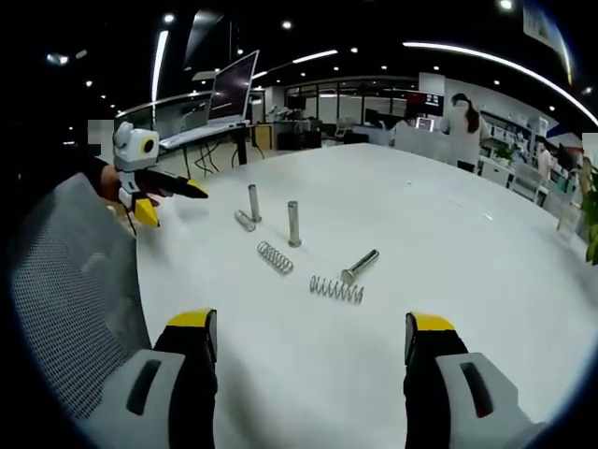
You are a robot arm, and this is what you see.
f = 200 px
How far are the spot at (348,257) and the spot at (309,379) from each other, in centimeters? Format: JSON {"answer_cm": 14.7}
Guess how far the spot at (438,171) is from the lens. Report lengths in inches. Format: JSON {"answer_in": 24.9}
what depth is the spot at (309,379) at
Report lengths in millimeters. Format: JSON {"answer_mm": 113}
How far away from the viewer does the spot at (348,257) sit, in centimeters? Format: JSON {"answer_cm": 23.1}
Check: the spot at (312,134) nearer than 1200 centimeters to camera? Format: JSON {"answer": true}
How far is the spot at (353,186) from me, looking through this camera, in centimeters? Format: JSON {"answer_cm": 43.6}
